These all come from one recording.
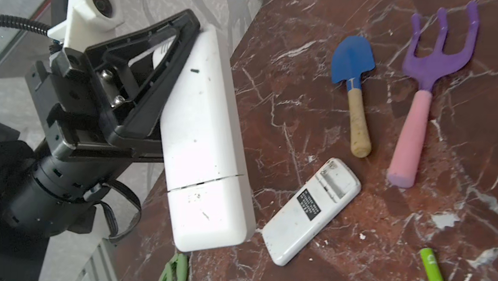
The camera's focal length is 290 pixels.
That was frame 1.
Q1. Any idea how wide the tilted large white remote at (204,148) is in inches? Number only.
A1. 2.1

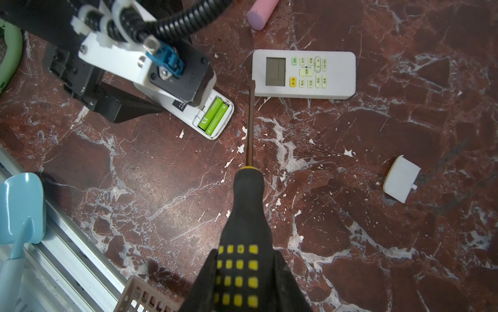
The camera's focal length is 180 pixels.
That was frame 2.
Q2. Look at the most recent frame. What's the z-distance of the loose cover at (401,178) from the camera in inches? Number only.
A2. 8.8

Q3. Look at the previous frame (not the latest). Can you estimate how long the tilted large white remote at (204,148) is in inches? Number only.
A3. 4.5

